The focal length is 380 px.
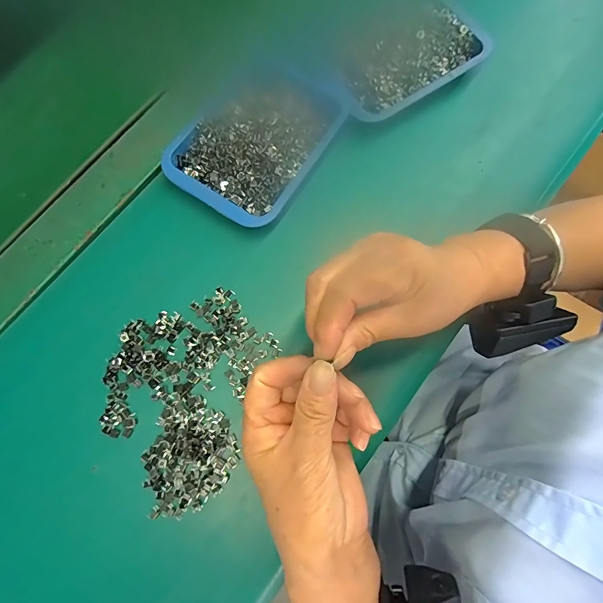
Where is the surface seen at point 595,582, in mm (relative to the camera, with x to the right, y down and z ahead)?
(127, 121, 162)

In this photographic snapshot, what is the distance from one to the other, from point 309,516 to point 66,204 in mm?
327

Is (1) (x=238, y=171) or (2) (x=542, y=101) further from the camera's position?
(2) (x=542, y=101)

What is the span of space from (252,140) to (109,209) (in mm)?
143

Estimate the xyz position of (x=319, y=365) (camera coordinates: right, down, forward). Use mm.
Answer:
(10, 35, 206)

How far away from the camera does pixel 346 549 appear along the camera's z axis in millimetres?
209

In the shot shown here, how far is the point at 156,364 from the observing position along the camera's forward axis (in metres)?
0.31

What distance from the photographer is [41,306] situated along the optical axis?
32.7 centimetres

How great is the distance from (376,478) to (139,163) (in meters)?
0.40

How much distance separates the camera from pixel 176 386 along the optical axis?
12.02 inches

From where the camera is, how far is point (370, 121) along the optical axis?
1.129 feet

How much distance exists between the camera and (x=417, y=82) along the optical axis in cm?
34.5

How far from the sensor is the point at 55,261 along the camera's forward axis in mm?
329

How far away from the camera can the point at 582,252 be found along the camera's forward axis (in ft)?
0.88

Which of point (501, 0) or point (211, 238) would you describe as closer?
point (211, 238)

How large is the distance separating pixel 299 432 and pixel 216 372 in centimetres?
12.6

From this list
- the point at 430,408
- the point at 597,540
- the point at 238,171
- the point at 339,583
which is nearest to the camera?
the point at 597,540

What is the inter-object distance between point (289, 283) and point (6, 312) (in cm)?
24.7

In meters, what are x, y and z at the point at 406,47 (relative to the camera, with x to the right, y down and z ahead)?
(0.095, -0.232, 0.344)

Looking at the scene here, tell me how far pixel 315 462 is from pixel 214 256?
225mm

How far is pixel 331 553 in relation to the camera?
202 millimetres

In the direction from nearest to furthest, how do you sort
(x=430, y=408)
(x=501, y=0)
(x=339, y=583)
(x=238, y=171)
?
(x=339, y=583) < (x=238, y=171) < (x=430, y=408) < (x=501, y=0)

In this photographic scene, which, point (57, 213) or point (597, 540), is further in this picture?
point (57, 213)
